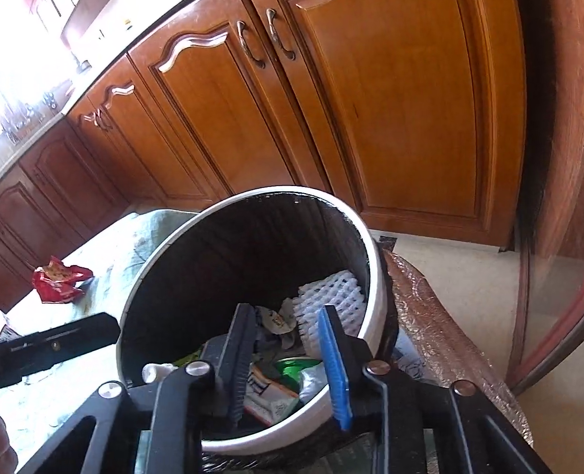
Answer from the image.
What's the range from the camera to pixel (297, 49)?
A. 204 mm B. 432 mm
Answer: B
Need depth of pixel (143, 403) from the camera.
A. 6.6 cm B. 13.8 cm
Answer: A
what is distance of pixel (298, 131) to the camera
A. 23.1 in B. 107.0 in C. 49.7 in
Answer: A
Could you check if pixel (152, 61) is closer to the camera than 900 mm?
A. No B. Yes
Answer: B
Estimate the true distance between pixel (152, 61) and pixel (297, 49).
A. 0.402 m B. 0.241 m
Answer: A
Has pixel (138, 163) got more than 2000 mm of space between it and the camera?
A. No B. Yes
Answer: A
